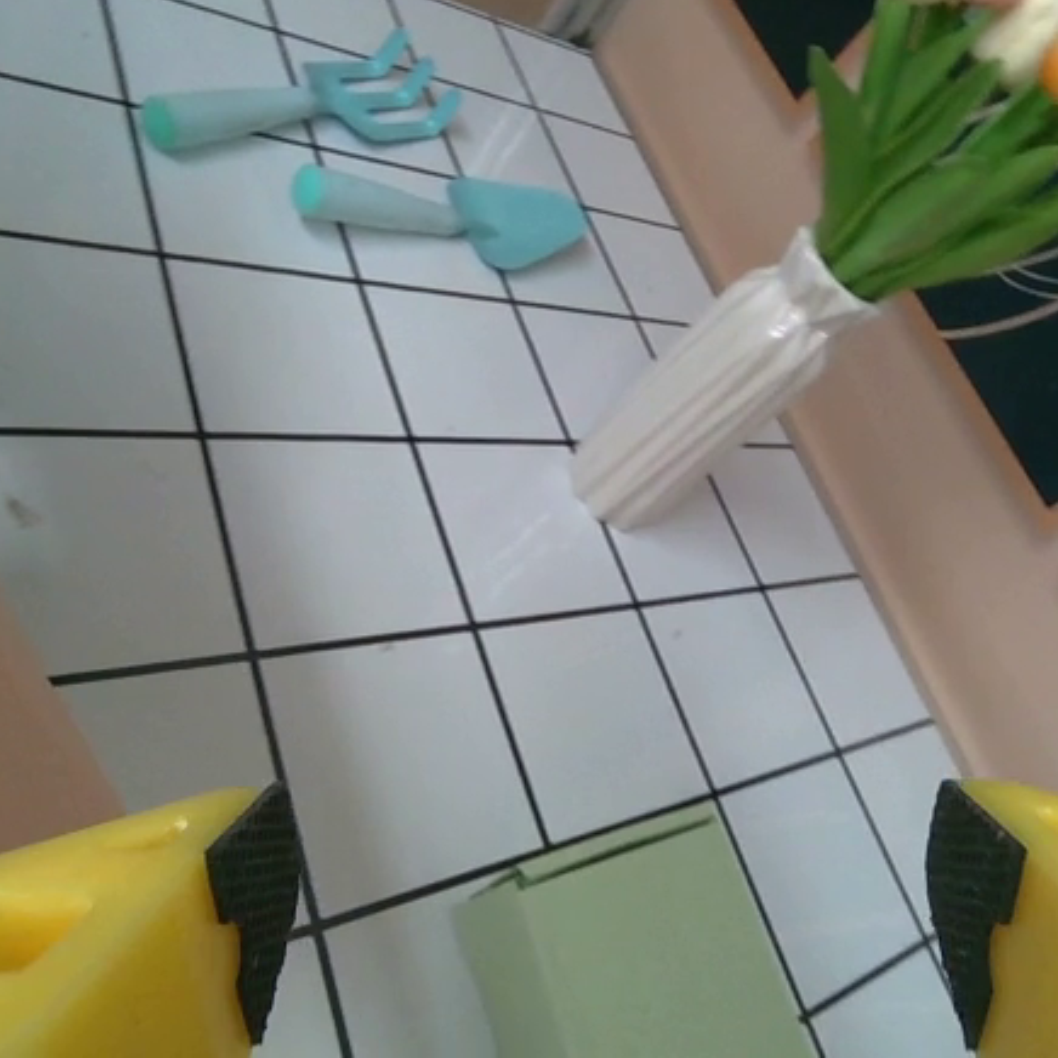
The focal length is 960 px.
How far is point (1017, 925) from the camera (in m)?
0.08
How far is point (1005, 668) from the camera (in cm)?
58.7
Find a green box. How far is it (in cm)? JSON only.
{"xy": [622, 947], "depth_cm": 33.6}
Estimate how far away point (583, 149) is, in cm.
72.0
